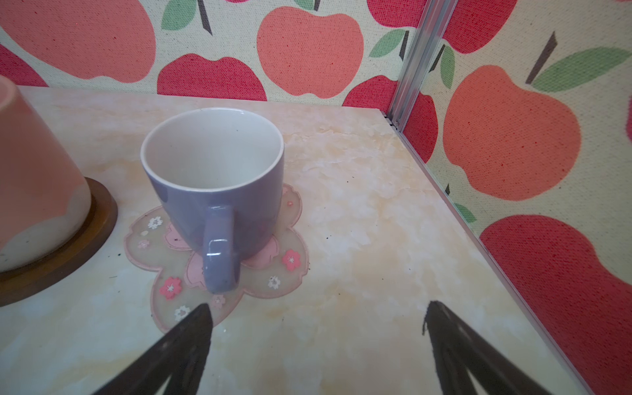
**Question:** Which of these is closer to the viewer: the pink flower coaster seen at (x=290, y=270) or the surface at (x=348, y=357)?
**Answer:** surface at (x=348, y=357)

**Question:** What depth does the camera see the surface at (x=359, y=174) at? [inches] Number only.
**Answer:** 11.7

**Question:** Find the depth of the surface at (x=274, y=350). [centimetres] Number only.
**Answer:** 15.0

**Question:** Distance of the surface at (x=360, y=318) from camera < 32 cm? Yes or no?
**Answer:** Yes.

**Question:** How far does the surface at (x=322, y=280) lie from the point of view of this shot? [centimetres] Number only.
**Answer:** 18.8

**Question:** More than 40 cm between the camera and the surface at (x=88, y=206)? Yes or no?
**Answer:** No.

